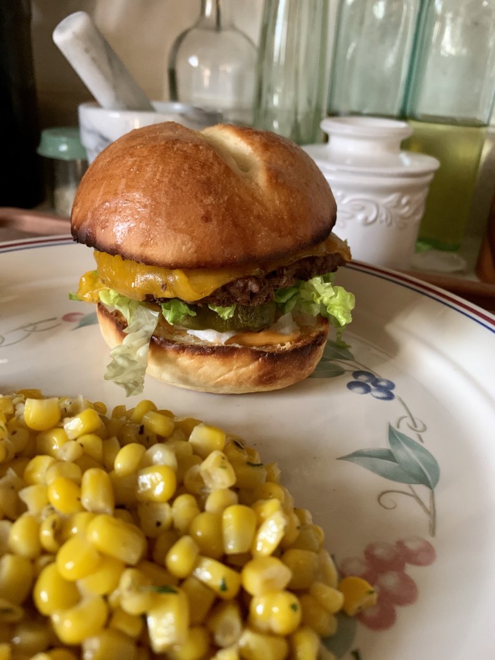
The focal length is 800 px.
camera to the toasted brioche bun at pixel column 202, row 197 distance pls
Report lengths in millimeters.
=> Its depth is about 304 millimeters.
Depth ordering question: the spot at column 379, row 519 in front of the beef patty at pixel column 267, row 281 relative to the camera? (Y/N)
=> Y
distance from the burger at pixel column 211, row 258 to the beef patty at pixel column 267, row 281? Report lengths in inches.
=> About 1.2 inches.
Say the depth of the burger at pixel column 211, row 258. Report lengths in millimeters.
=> Maybe 304 millimeters.
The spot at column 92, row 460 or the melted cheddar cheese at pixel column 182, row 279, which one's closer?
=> That's the spot at column 92, row 460.
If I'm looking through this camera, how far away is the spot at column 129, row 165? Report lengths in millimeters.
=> That's 315 millimeters.
